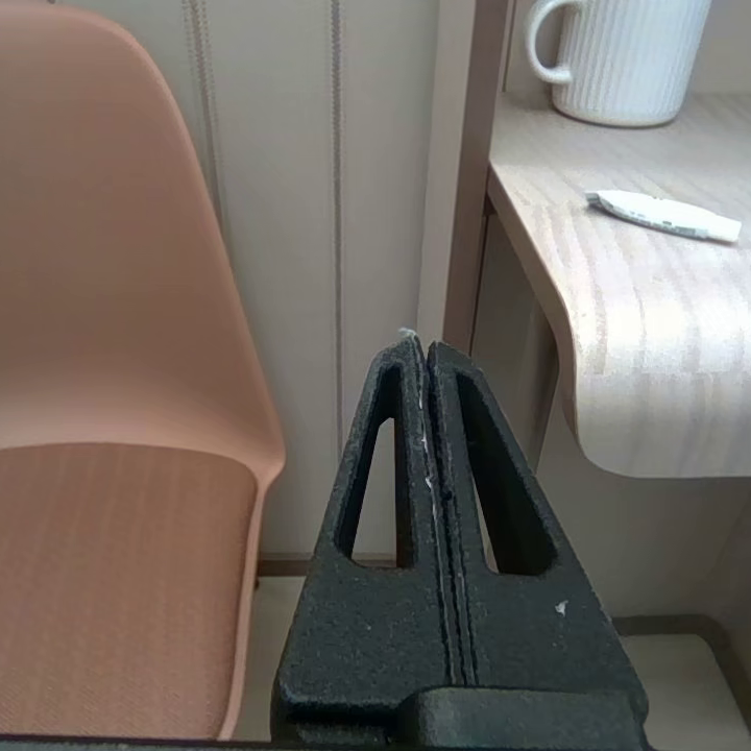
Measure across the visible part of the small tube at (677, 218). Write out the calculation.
Real size ≈ 7.5 cm
Edges: (586, 195), (740, 234)
Size in the image = √((740 − 586)² + (234 − 195)²) = 159 px
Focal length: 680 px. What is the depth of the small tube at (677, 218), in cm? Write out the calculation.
Depth = focal length × real size / size in the image = 680 × 7.5 / 159 = 32.1 cm
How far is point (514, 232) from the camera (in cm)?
34.3
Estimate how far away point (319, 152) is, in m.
0.62
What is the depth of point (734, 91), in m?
0.55
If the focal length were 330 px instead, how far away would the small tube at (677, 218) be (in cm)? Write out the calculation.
Depth = focal length × real size / size in the image = 330 × 7.5 / 159 = 15.6 cm
